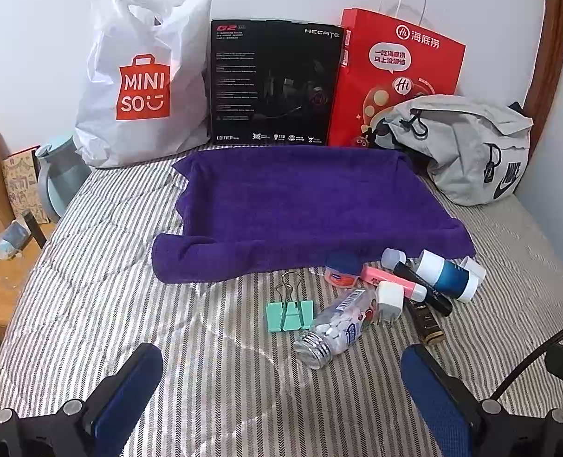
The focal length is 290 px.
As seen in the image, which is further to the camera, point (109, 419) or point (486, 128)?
point (486, 128)

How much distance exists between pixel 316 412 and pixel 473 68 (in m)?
0.730

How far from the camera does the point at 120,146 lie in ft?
1.320

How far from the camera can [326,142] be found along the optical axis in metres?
0.514

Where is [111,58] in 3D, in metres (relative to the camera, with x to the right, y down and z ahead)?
(-0.257, -0.271, 0.324)

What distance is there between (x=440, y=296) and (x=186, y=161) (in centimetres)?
36.8

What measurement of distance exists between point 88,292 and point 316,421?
0.264 metres

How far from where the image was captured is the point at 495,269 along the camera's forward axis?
321 mm

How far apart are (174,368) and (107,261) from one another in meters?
0.163

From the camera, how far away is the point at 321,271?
298 mm

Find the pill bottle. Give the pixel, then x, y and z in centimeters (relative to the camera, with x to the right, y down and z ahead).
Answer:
(338, 325), at (4.6, 7.7, 21.5)

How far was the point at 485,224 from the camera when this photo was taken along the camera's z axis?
0.401m

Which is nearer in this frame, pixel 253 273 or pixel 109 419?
pixel 109 419

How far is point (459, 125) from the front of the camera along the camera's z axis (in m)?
0.366

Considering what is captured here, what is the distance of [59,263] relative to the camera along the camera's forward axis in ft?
0.918

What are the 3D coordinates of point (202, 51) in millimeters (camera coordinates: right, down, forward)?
(-121, -280, 370)

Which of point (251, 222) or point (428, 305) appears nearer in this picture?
point (428, 305)

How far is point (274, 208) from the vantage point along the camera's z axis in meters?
0.365
